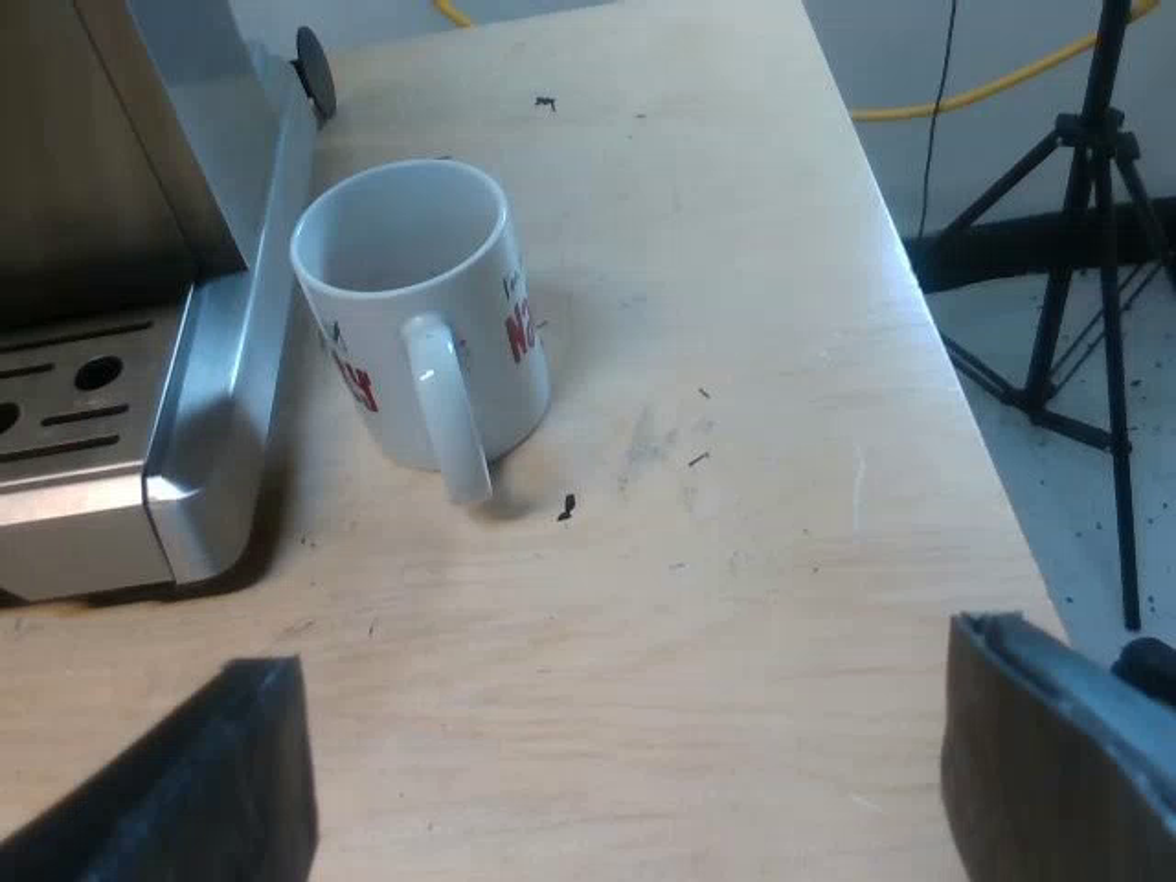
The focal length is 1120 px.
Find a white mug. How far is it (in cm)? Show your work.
Location: (407, 261)
Edges: (374, 169), (490, 459)
Size in pixels = √((490 − 374)² + (459 − 169)²) = 312 px
True size ≈ 12.3 cm
Depth = focal length × true size / size in pixels = 1120 × 12.3 / 312 = 44.2 cm
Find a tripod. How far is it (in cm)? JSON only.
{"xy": [1092, 133], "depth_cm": 109.0}
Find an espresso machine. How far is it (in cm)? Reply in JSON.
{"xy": [157, 142], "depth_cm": 44.1}
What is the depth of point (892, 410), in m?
0.452
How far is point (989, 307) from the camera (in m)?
1.554
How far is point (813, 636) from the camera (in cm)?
38.7
